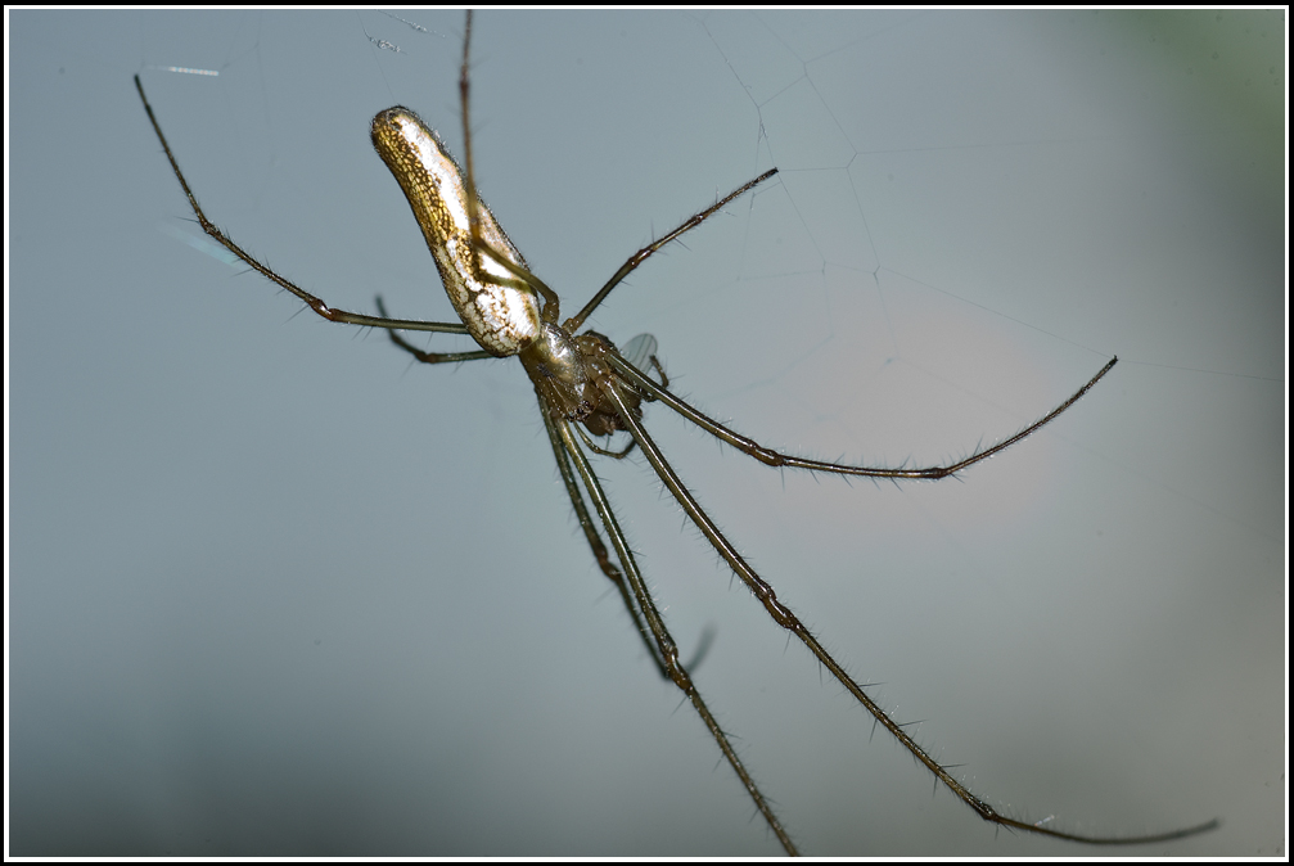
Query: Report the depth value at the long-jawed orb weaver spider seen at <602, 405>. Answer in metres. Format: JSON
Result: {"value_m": 0.022}
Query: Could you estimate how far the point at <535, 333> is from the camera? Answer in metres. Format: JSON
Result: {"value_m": 0.021}
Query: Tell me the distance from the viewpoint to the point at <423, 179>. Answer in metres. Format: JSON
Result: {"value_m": 0.019}
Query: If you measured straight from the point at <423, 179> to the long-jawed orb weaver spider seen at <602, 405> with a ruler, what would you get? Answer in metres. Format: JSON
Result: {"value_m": 0.007}
